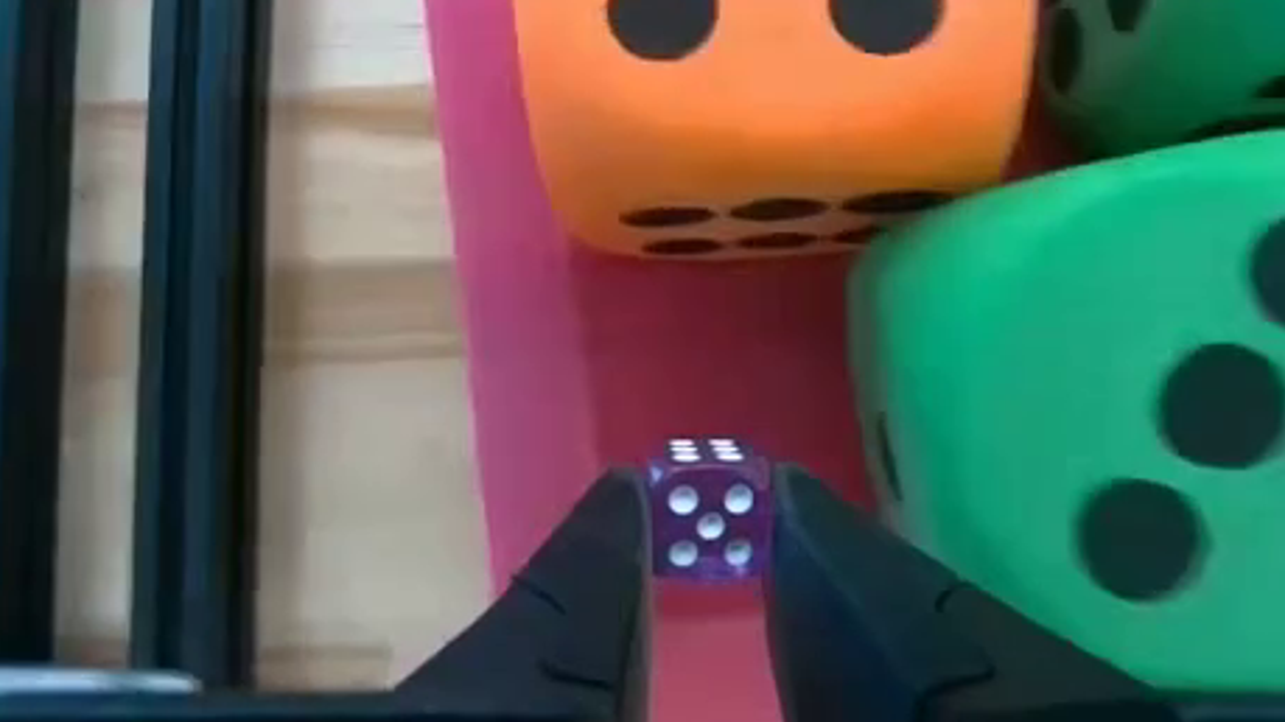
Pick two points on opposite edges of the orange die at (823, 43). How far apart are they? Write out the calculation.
True span: about 7.6 cm
Opposite edges: (519, 43), (1031, 43)
Apparent span = 1031 - 519 = 512 px
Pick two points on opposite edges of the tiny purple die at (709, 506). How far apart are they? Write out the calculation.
True span: about 1.6 cm
Opposite edges: (709, 440), (709, 580)
Apparent span = 580 - 440 = 140 px
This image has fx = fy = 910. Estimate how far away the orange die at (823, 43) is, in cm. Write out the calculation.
Distance from the camera = focal length * true span / apparent span = 910 * 7.6 / 512 = 13.5 cm
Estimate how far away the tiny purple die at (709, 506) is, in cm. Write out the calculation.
Distance from the camera = focal length * true span / apparent span = 910 * 1.6 / 140 = 10.4 cm
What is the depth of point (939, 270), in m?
0.13
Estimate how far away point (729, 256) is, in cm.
19.7
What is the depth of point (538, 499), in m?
0.21
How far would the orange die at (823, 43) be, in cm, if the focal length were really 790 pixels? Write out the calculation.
Distance from the camera = focal length * true span / apparent span = 790 * 7.6 / 512 = 11.7 cm
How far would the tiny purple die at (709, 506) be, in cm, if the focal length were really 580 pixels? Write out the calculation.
Distance from the camera = focal length * true span / apparent span = 580 * 1.6 / 140 = 6.6 cm
